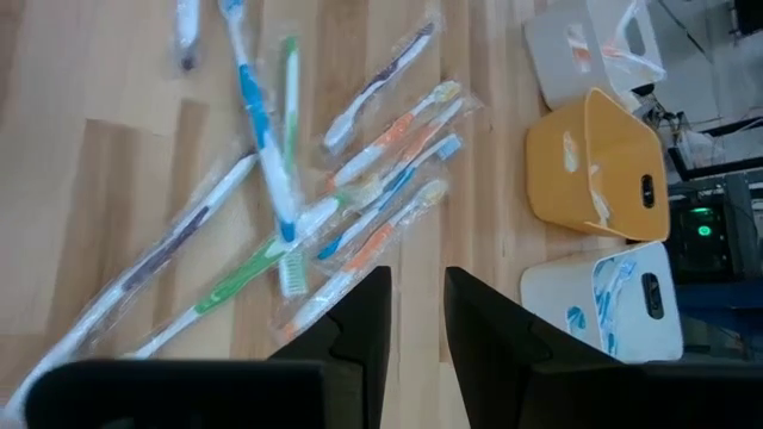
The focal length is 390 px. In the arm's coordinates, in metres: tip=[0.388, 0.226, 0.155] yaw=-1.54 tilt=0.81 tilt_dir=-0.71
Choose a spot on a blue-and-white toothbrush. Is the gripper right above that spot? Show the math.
Blue-and-white toothbrush: pixel (448, 144)
Going straight down, the gripper lands at: (245, 288)
Error right in the image ≈ 0.172 m
Error up in the image ≈ 0.132 m
Image right, in the arm's axes = (cos(yaw), sin(yaw)) = (cos(-1.54), sin(-1.54)) = (0.031, -1.000)
Image up, in the arm's axes = (-sin(yaw), cos(yaw)) = (1.000, 0.031)
Move = error right × image right + error up × image up = 0.172 × (0.031, -1.000) + 0.132 × (1.000, 0.031) = (0.137, -0.168) m
Target = tip + move = (0.388, 0.226) + (0.137, -0.168) = (0.525, 0.058) m
Length of the move = √(0.137² + (-0.168)²) = 0.217 m
Lined up (within 0.02 m)? 0.217 ≥ 0.02, so no
